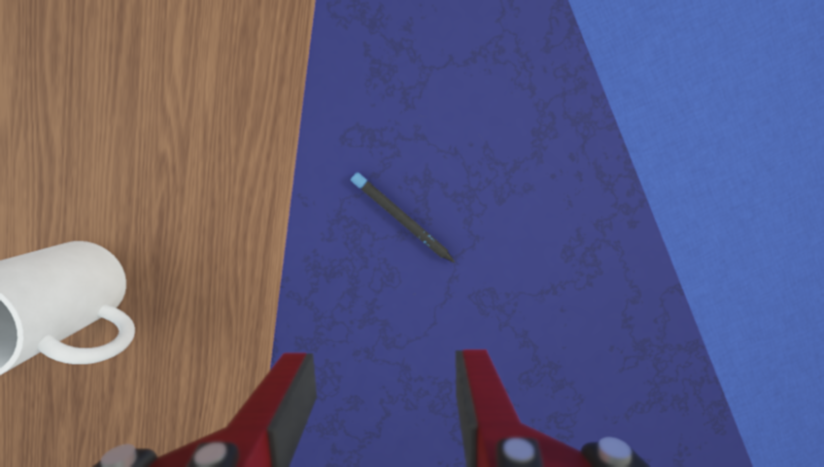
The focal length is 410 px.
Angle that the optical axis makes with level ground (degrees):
79
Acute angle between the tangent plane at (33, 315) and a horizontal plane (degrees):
90
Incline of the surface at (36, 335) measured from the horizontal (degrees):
90
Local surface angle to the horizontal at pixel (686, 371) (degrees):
0
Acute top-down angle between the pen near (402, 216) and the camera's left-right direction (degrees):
41
